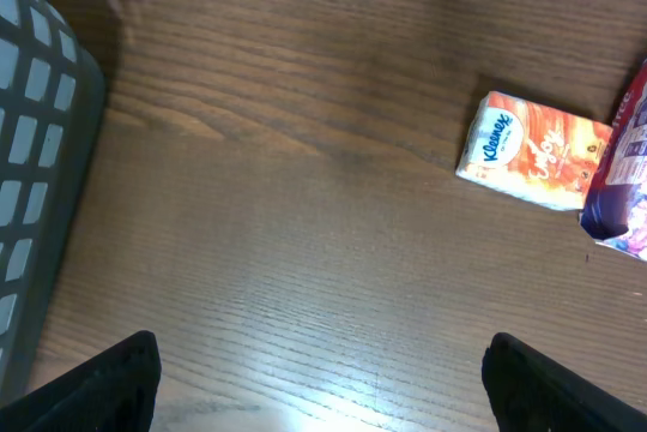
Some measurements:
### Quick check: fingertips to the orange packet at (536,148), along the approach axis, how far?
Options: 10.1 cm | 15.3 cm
15.3 cm

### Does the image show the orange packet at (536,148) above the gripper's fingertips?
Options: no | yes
yes

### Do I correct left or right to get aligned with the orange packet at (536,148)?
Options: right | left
right

